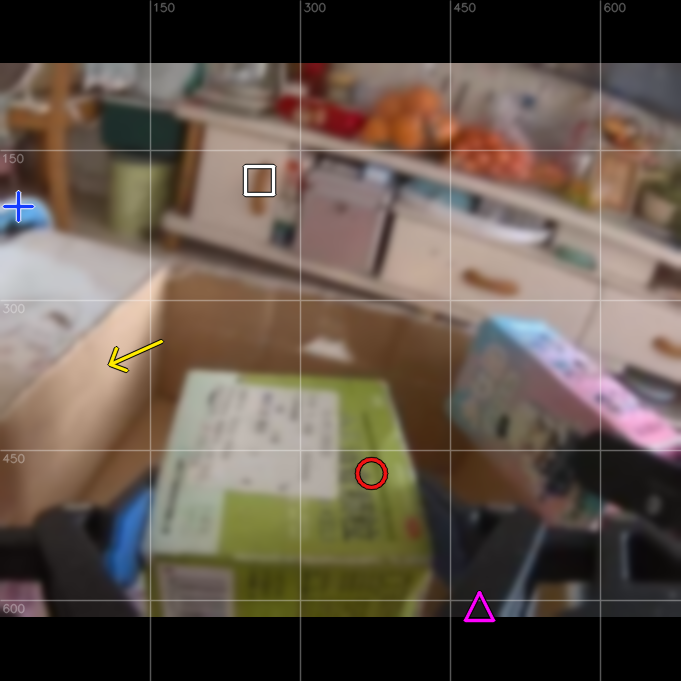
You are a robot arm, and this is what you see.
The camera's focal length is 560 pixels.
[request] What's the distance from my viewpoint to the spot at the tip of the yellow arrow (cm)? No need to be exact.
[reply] The range from the camera to the spot at the tip of the yellow arrow is 26cm.
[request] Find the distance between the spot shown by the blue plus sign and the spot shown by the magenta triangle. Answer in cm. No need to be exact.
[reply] The actual distance between the spot shown by the blue plus sign and the spot shown by the magenta triangle is close to 63cm.
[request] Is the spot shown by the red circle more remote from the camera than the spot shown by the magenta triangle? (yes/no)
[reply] Yes
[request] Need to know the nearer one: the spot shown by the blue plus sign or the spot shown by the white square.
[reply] Of the spot shown by the blue plus sign and the spot shown by the white square, the one in front from the camera's view is the spot shown by the blue plus sign.
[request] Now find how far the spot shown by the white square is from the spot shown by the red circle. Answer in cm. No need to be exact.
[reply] From the spot shown by the red circle to the spot shown by the white square it is 129cm.
